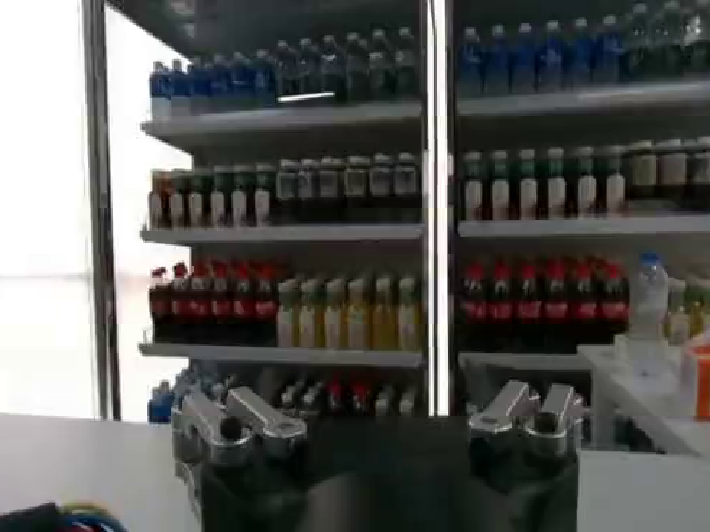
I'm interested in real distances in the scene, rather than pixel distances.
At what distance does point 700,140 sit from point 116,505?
1.469m

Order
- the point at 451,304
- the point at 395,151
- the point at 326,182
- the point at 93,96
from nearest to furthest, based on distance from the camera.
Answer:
the point at 451,304, the point at 326,182, the point at 395,151, the point at 93,96

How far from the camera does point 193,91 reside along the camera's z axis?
1.531 m

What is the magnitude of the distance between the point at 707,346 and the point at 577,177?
703 millimetres

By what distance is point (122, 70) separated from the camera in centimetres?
223.2

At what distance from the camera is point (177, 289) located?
150.2 centimetres

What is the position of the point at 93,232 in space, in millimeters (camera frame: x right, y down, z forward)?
(-1223, -157, 2244)

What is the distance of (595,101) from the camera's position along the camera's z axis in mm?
1236

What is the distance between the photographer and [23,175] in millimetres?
2366

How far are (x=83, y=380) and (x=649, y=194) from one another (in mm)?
2512

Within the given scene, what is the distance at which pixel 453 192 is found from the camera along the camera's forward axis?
4.001 feet

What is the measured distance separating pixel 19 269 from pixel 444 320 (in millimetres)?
2264

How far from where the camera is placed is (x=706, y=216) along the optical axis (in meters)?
1.168

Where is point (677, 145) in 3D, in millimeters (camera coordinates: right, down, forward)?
(830, -310, 1218)

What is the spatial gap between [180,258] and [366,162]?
1.159 m

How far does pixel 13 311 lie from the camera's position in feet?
7.961

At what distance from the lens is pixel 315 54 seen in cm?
146.1

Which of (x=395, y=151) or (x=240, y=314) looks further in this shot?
(x=395, y=151)

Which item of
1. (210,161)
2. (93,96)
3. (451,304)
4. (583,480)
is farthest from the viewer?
(93,96)

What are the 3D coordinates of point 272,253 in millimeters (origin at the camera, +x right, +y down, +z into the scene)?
(-300, -44, 1748)

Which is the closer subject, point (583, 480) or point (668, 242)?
point (583, 480)

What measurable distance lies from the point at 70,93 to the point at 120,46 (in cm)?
33.5

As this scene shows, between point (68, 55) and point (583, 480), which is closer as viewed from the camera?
point (583, 480)
